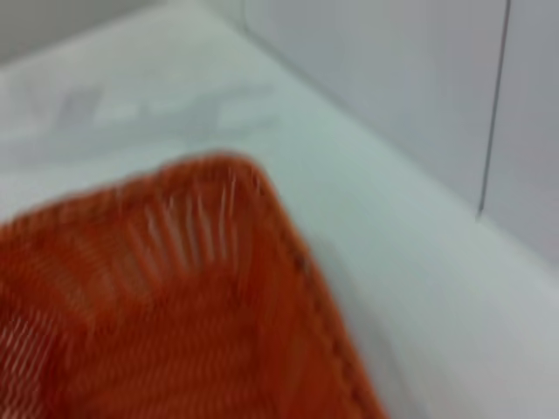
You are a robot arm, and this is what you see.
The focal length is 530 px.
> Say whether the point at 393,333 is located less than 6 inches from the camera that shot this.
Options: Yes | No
No
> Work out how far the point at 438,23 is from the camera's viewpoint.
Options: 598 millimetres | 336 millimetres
336 millimetres
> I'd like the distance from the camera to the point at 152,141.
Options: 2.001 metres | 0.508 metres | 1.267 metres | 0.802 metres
0.508 metres
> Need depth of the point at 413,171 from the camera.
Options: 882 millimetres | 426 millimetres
426 millimetres
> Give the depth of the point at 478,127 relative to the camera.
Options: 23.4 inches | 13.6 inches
13.6 inches
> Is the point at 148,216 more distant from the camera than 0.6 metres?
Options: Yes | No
No
